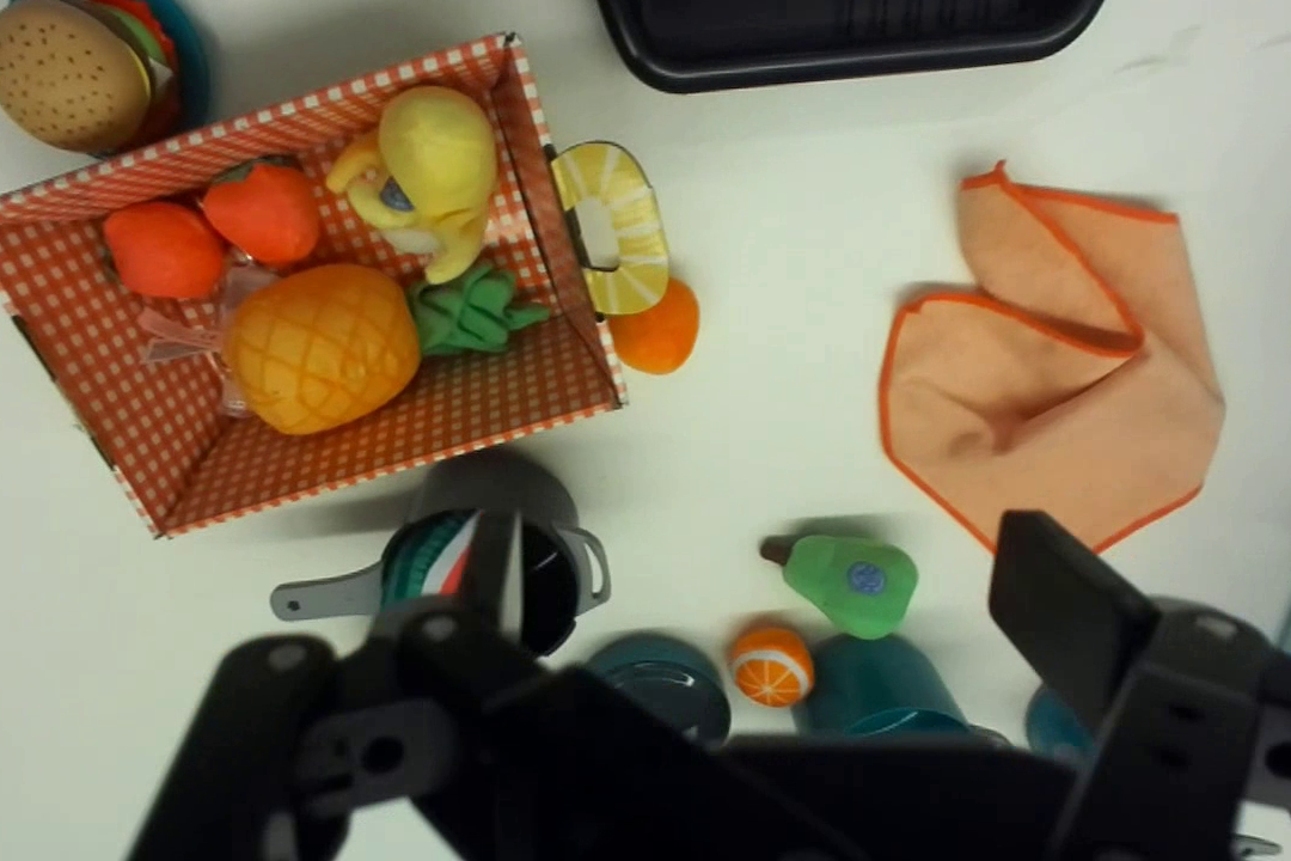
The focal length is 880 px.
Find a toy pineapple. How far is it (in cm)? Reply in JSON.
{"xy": [325, 346], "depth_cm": 42.1}
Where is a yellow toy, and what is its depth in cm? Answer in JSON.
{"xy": [439, 157], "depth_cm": 35.9}
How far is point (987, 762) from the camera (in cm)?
9.4
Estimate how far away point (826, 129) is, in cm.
47.1
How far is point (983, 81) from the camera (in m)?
0.462
